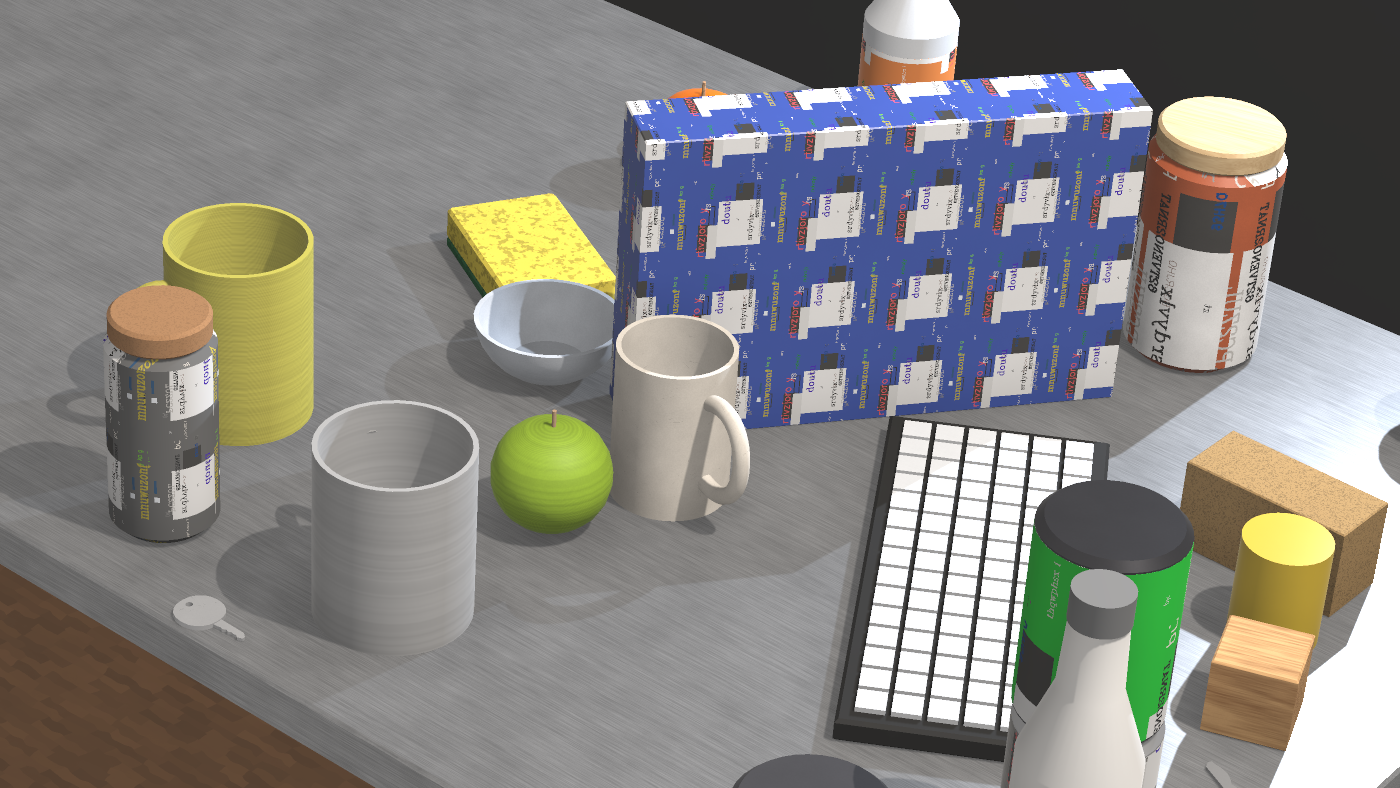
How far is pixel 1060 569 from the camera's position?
1.62 metres

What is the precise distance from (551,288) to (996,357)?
274 millimetres

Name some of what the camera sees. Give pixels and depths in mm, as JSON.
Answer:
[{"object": "cube", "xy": [1257, 682], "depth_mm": 1841}, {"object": "box", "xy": [891, 239], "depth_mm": 2042}]

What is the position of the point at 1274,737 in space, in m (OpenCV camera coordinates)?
(0.300, 0.180, 1.854)

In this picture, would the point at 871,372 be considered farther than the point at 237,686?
Yes

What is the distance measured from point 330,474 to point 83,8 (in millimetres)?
776

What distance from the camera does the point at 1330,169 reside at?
2404mm

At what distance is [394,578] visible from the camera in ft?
6.08

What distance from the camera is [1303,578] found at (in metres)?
1.90

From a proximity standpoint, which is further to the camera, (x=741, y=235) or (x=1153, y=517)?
(x=741, y=235)

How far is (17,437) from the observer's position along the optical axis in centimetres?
203.6

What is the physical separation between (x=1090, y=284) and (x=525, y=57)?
549mm

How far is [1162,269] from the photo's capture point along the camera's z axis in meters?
2.14

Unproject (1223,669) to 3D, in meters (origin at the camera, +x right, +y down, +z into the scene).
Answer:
(0.272, 0.143, 1.844)

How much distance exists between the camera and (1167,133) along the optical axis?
6.926 ft

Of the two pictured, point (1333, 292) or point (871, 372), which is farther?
point (1333, 292)

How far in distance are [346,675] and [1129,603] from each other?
48.5 centimetres

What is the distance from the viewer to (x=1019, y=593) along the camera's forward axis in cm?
193.5
